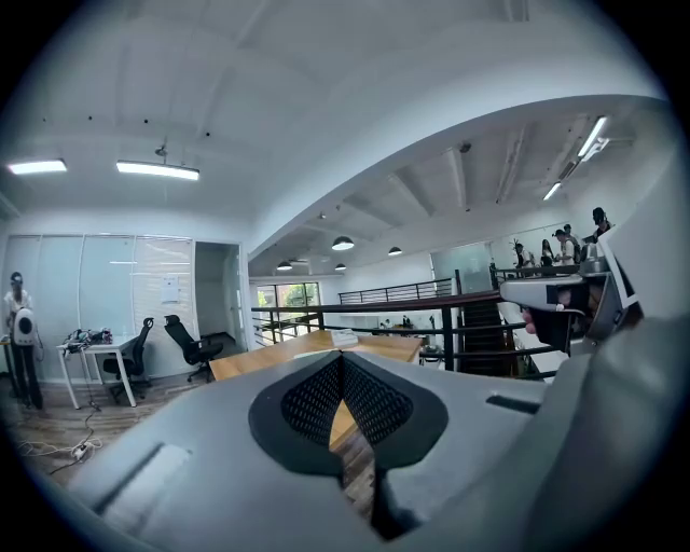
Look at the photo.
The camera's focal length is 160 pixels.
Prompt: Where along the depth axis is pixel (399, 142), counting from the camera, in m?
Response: 1.054 metres.

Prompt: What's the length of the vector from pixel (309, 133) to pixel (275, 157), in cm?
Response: 102.1 centimetres.

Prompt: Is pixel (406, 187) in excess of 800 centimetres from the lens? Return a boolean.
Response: False

